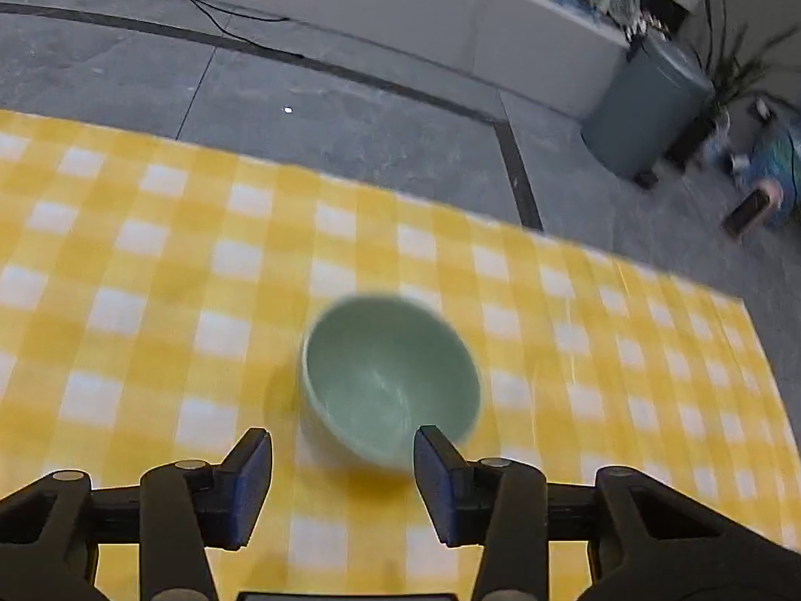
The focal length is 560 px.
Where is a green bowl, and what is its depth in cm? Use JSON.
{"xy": [383, 369], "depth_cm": 31.3}
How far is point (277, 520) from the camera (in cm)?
26.4
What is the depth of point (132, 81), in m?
1.052
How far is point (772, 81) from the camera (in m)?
1.514
